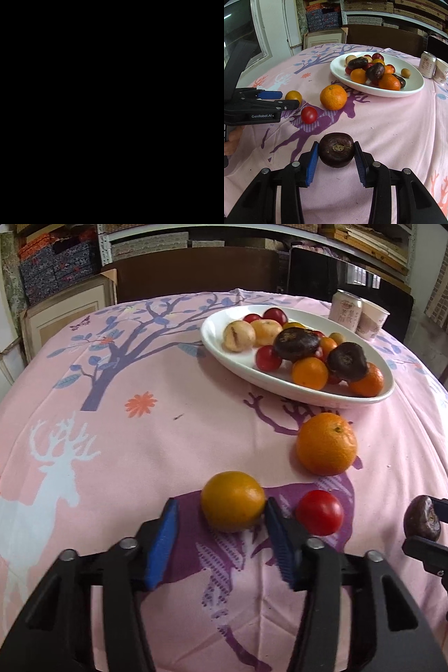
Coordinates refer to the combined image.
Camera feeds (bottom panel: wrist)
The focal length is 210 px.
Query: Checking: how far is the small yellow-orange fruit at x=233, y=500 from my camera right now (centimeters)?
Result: 10.7 centimeters
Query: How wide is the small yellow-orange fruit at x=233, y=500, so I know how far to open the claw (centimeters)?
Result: 3.6 centimeters
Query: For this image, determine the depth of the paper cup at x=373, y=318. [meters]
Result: 0.283 meters
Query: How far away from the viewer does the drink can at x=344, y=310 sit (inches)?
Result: 11.4 inches
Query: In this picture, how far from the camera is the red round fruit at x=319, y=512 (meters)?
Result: 0.113 meters
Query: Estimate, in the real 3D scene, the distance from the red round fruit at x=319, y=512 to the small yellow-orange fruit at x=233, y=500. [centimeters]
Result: 5.4 centimeters
